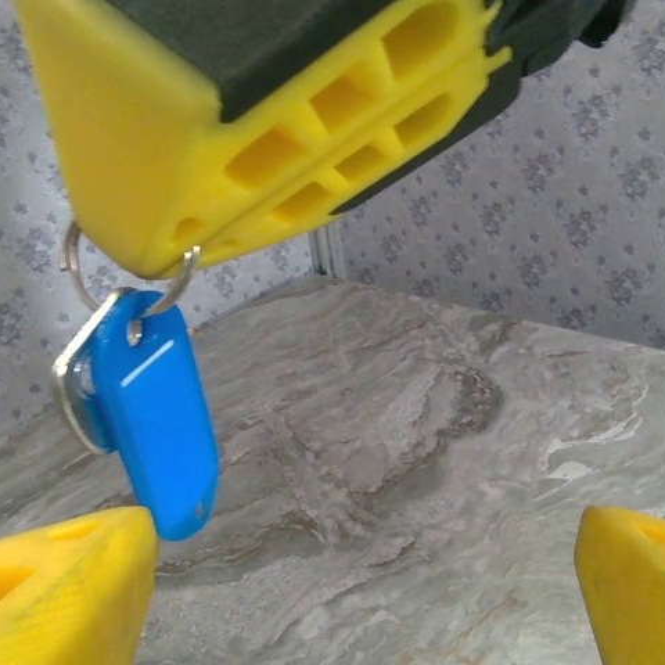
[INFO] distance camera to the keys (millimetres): 82
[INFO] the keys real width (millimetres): 20
